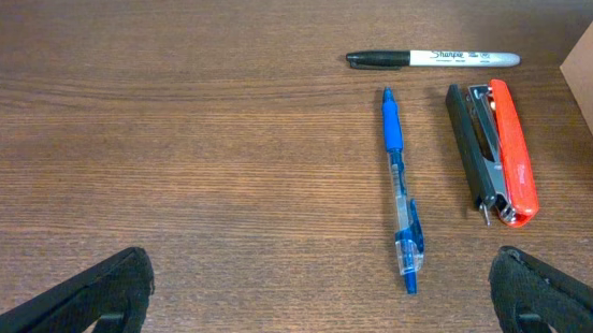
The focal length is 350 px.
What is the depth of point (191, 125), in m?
0.261
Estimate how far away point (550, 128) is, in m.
0.246
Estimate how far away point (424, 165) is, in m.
0.234
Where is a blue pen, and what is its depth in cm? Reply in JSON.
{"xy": [408, 231], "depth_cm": 20.1}
